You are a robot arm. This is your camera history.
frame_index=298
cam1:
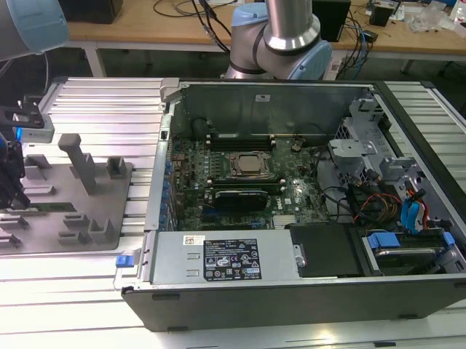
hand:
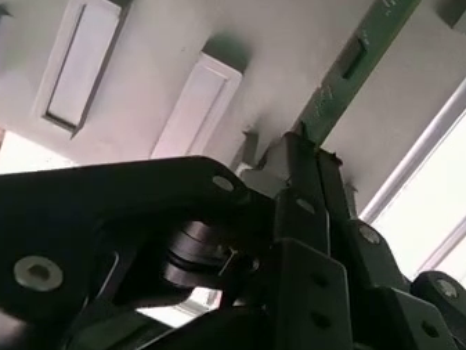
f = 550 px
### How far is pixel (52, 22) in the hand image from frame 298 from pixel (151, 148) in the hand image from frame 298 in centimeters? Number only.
6.1

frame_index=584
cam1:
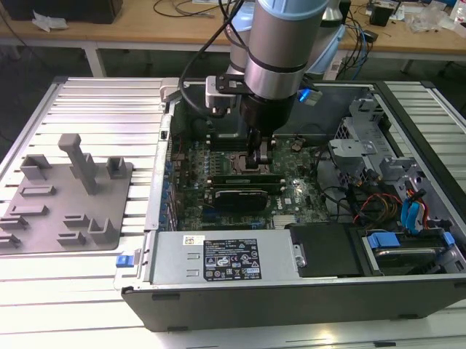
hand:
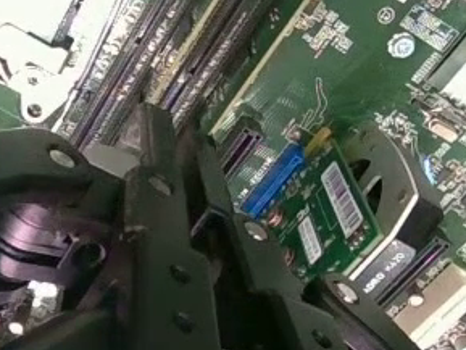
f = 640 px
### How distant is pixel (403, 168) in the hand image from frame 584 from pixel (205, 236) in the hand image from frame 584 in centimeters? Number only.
6.8

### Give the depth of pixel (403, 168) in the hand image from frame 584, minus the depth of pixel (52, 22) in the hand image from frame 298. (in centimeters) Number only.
-3.1

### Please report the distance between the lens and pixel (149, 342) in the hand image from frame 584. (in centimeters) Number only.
7.8

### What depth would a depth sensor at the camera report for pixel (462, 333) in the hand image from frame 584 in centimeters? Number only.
27.3

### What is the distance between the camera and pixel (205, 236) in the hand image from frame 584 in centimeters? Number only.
13.5

